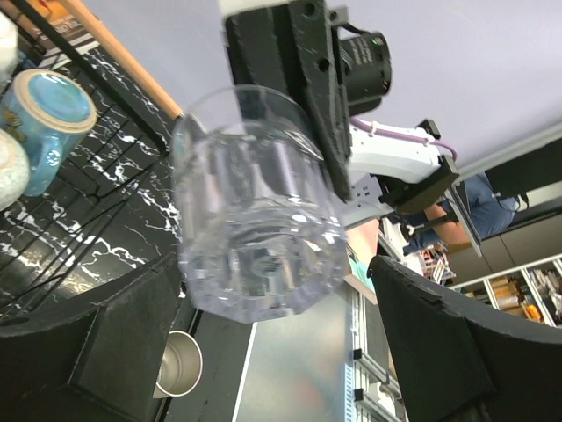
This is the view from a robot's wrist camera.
What's the z-distance of the spot at pixel (489, 59) from the camera, in centimeters? Answer in a sentence. -> It's about 69.3 centimetres away.
In this picture, how far from the camera is the spot at pixel (202, 65), in centimeters? Answer in a sentence. -> It's roughly 77.6 centimetres from the lens.
Next, the distance between the spot at pixel (416, 200) and the spot at pixel (202, 65). Give it in centimeters. Tell me briefly. -> Approximately 56.4 centimetres.
what is distance of the spot at pixel (48, 135) to the camera
Give it in centimeters. Tell me briefly. -> Estimated at 37.2 centimetres.
